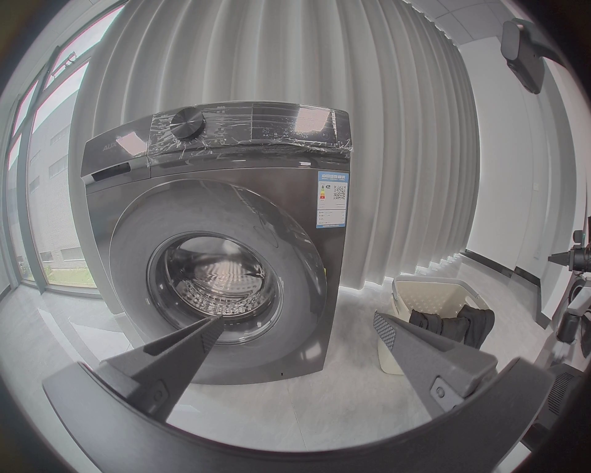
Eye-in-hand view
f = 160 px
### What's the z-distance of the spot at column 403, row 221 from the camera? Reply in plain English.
From the viewpoint of this photo, the spot at column 403, row 221 is 98.2 cm away.

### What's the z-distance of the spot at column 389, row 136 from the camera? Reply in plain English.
From the viewpoint of this photo, the spot at column 389, row 136 is 76.9 cm away.

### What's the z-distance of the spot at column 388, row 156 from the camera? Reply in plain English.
From the viewpoint of this photo, the spot at column 388, row 156 is 81.1 cm away.

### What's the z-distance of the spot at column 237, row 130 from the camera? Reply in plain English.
From the viewpoint of this photo, the spot at column 237, row 130 is 22.4 cm away.

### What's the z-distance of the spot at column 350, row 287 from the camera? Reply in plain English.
From the viewpoint of this photo, the spot at column 350, row 287 is 103.9 cm away.

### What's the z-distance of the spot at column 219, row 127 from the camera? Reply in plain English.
From the viewpoint of this photo, the spot at column 219, row 127 is 21.7 cm away.

